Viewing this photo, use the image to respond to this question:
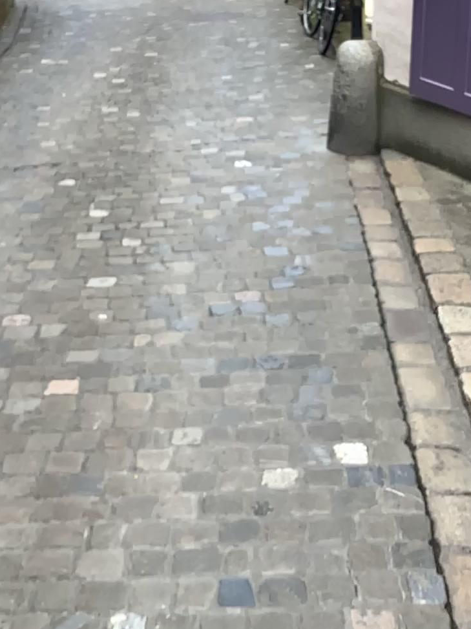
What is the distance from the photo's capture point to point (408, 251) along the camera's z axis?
3926 millimetres

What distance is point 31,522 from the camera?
2.51m

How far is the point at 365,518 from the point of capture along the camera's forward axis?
2.48m

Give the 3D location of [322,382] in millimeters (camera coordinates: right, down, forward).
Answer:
(254, 196, 3087)

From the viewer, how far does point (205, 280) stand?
382cm

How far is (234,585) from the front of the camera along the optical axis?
2290 millimetres

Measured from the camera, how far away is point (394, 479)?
2613mm

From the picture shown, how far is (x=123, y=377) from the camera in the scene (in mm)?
3164

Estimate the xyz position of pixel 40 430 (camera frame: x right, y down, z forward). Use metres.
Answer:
(-0.52, 0.31, 2.89)

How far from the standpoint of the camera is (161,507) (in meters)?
2.54

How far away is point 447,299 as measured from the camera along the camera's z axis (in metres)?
3.50
